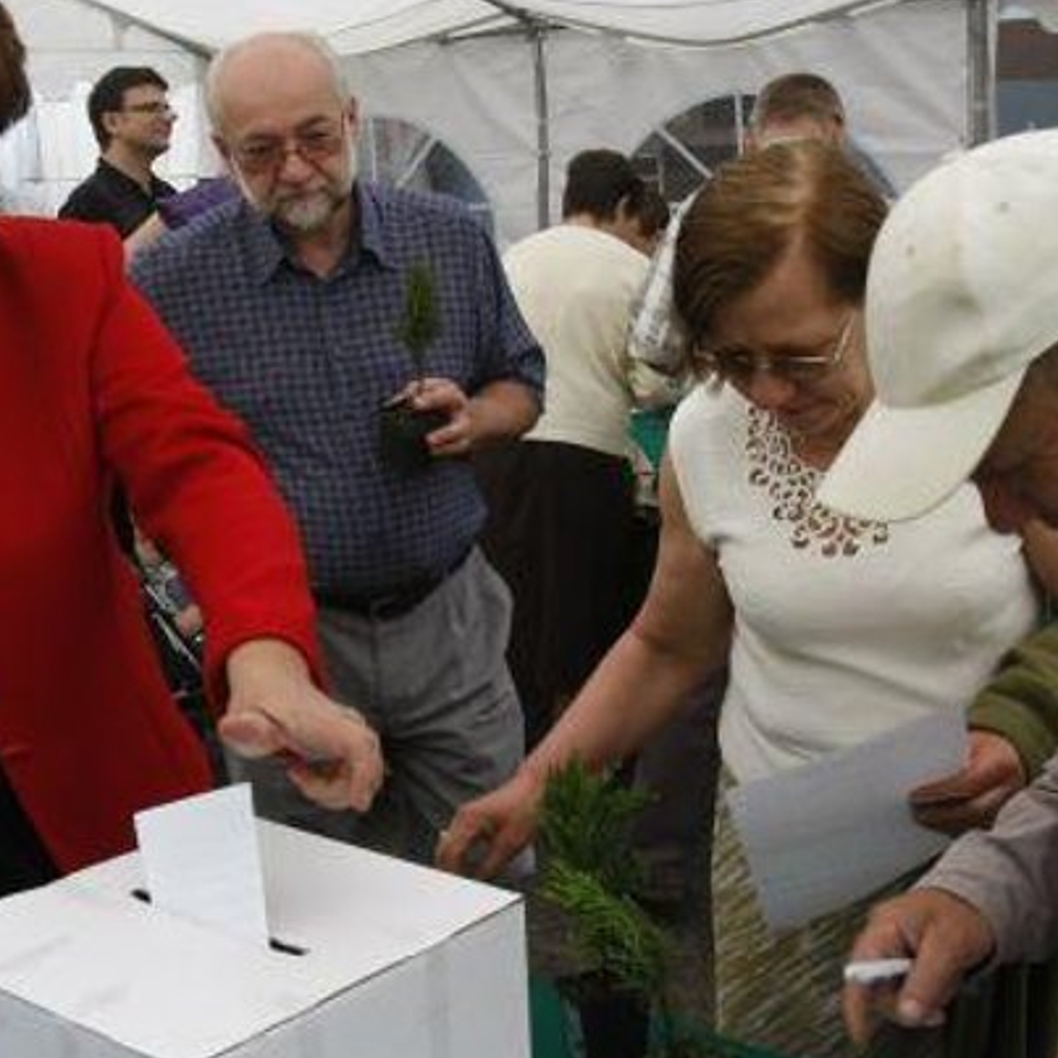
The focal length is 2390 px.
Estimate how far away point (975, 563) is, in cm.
199.4
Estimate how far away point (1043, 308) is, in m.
1.31
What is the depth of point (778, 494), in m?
2.04
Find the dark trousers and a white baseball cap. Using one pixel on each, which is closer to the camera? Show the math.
Dark trousers: at (563, 565), depth ≈ 434.8 cm
White baseball cap: at (993, 300), depth ≈ 131.0 cm
Depths: 131.0 < 434.8
Closer: white baseball cap
